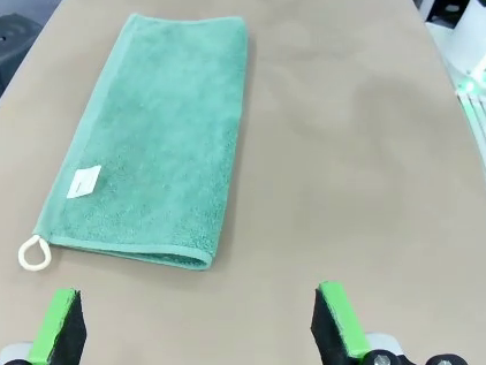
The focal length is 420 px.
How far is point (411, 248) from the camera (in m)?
0.37
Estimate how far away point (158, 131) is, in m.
0.43
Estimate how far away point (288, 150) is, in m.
0.43
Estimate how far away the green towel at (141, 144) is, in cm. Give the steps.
Physical size ≈ 16.8 cm
Endpoints: (74, 134), (233, 159)
Apparent size = √((233 − 74)² + (159 − 134)²) = 161 px
Depth = focal length × physical size ÷ apparent size = 420 × 16.8 ÷ 161 = 43.8 cm
